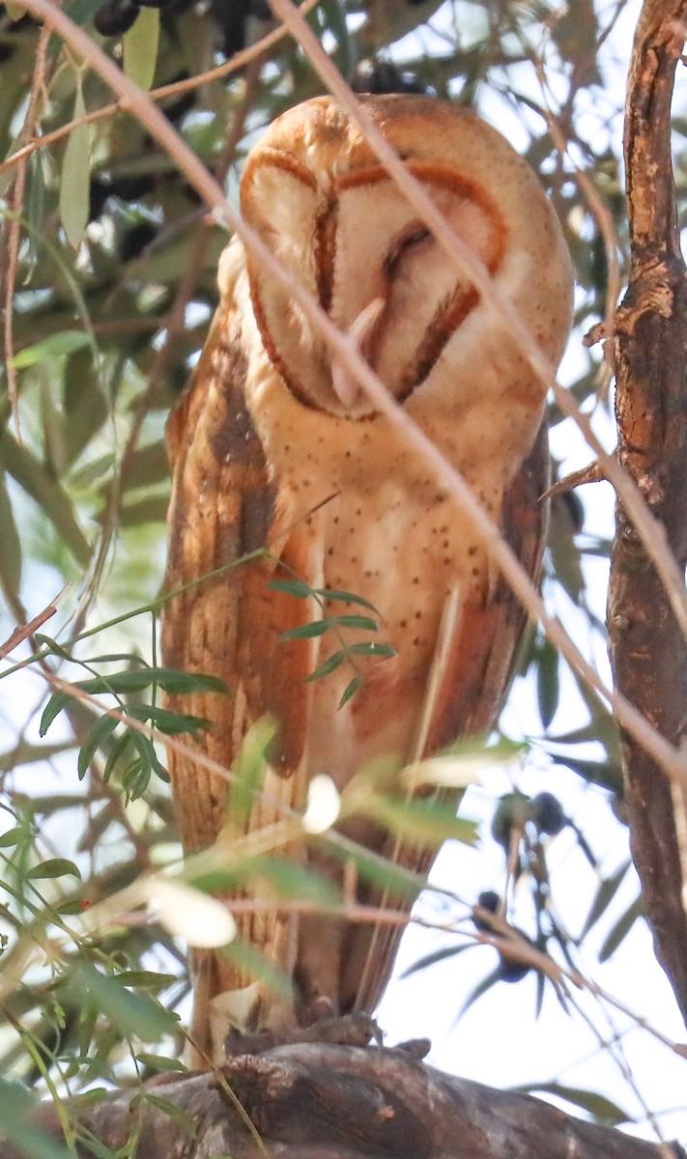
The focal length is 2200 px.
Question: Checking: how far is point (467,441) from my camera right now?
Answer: 81.4 cm

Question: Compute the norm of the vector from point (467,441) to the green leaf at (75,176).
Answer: 17.9 cm

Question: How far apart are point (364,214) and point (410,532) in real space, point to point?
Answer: 12.6 cm

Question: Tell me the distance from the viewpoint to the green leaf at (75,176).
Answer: 73.2 cm

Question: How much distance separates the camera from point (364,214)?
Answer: 77.1 cm

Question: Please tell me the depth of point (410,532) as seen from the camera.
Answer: 82.9 cm

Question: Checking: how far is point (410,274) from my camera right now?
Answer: 78.9 cm

